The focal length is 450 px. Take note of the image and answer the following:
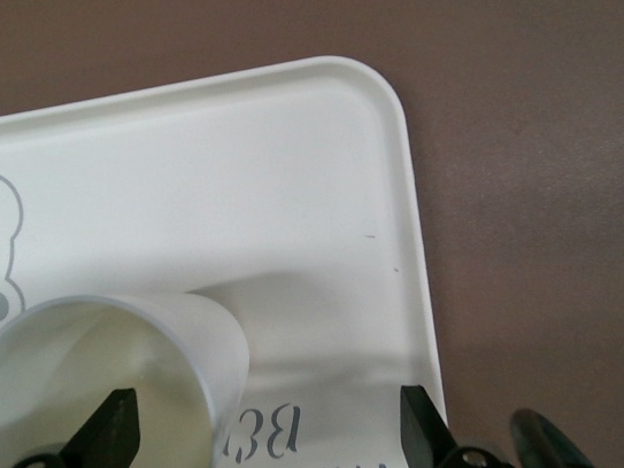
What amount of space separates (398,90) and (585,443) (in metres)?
0.172

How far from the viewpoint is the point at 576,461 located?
10.3 centimetres

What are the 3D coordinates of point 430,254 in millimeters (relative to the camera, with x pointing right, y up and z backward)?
(52, -9, -197)

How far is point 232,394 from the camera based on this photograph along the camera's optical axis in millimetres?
162

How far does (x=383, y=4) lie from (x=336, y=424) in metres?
0.190

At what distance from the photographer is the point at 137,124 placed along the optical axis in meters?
0.207

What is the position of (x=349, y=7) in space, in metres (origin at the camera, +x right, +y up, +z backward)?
(0.017, 0.103, -0.200)

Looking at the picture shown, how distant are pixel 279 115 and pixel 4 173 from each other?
141 mm

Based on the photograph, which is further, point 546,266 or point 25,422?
point 546,266

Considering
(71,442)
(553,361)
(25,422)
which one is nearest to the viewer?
(71,442)

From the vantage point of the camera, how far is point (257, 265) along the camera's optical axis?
202 millimetres

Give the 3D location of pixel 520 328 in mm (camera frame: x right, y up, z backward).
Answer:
(89, -41, -193)

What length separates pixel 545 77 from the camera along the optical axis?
19.3 centimetres

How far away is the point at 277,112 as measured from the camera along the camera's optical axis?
0.200m

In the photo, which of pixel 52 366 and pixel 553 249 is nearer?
pixel 52 366

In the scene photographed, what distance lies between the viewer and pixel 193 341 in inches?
5.68

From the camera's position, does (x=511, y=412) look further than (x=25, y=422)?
Yes

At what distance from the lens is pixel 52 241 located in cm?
21.1

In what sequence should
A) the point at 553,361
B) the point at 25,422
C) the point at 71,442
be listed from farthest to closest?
the point at 553,361 > the point at 25,422 > the point at 71,442

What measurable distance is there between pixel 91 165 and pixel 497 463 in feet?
0.663

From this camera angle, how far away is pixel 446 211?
0.196m

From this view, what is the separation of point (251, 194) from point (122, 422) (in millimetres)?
106

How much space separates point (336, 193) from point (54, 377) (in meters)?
0.135
